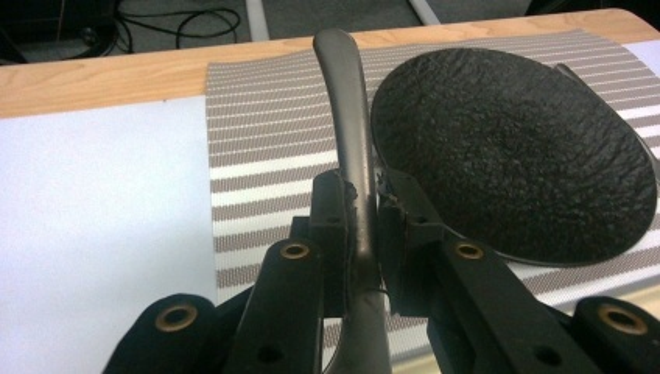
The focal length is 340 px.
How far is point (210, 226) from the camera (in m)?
0.221
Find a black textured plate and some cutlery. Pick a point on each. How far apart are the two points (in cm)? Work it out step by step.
Black textured plate: pixel (514, 147), depth ≈ 26.6 cm
Cutlery: pixel (347, 100), depth ≈ 11.7 cm
Gap in the image plane ≈ 14.0 cm
Depth gap = 26.6 - 11.7 = 14.9 cm
Straight-line distance = √(gap in the image plane² + depth gap²) = √(14.0² + 14.9²) = 20.4 cm
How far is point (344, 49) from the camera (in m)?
0.133
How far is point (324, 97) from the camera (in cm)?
29.5
